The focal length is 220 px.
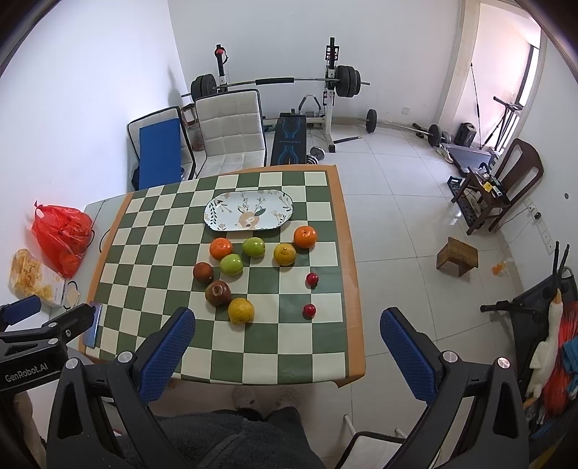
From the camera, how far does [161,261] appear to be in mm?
612

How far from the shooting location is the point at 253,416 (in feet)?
2.492

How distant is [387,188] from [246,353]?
1762 millimetres

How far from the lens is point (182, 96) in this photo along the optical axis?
1.631 meters

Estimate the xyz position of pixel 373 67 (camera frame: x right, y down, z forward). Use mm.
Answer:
(924, -1907, 1680)

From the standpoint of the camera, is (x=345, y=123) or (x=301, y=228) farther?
(x=345, y=123)

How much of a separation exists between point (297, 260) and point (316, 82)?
2166 mm

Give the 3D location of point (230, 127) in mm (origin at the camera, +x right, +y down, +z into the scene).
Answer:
(-351, -732, 1222)

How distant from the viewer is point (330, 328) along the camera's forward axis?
19.72 inches

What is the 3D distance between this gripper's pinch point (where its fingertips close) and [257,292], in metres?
0.443

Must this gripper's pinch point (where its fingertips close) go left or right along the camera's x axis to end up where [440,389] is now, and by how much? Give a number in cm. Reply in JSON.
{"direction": "right", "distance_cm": 5.3}

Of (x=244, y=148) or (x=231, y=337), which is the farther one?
(x=244, y=148)

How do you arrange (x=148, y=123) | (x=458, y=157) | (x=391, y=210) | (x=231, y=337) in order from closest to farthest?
1. (x=231, y=337)
2. (x=148, y=123)
3. (x=391, y=210)
4. (x=458, y=157)

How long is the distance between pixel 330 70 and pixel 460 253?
1.849 meters

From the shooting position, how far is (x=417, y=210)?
5.289 ft

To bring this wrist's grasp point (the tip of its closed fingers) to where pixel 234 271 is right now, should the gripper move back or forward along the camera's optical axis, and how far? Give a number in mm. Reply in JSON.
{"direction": "forward", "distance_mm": 423}

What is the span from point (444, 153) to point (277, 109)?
2033 mm

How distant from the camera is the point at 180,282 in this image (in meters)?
0.576

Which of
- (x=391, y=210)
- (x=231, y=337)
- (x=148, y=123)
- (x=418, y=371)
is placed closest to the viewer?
(x=418, y=371)

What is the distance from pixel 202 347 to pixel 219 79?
6.938 ft

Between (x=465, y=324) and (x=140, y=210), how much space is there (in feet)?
6.451

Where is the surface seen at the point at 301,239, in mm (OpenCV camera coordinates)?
(38, -14, 588)

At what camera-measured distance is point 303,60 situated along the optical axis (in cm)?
166.8

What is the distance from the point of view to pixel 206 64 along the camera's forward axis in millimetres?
1616

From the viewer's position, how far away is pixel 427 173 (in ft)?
6.149

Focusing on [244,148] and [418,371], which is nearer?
[418,371]

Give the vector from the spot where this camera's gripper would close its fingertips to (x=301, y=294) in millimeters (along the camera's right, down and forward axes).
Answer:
(36, 87, 421)
